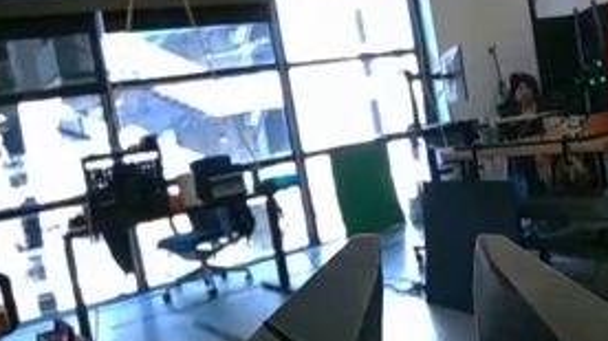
I'd like to know the distance between the spot at pixel (421,53) and the spot at pixel (150,42). I need it in metres. Answer in JSON.
Answer: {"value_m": 1.6}
I'd like to know the distance between the spot at pixel (203,218) and the spot at pixel (60,124). I need it in metres. Answer in JSON.
Answer: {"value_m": 1.2}
I'd like to know the distance between the spot at pixel (56,135) and the spot at pixel (109,58). I need it in metres. Answer in JSON.
Answer: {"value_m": 0.5}
